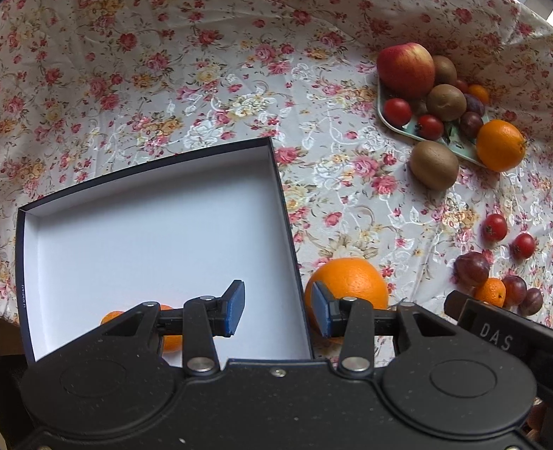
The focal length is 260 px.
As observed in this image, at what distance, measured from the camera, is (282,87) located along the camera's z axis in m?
0.285

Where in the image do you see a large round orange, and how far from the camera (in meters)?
(349, 279), 0.170 meters

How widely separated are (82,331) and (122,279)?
0.277 ft

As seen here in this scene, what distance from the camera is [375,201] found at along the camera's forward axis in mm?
246

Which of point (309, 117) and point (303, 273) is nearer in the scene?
point (303, 273)

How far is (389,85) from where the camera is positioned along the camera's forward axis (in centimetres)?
26.4

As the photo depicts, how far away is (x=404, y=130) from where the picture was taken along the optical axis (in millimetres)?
266

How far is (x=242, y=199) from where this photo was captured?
0.791 ft

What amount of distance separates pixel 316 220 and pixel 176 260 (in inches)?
5.29

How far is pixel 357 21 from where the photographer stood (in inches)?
10.33

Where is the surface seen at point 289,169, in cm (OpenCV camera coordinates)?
(1.3, -5.5, 25.5)

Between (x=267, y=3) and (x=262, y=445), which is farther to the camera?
(x=267, y=3)

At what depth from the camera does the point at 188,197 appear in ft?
0.795

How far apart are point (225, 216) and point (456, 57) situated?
1.225 feet

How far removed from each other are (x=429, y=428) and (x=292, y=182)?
23.2cm

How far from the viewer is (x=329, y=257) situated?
0.231 meters

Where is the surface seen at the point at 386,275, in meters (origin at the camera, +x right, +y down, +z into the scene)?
(0.102, 0.046, 0.226)

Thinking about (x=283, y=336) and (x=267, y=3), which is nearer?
(x=283, y=336)
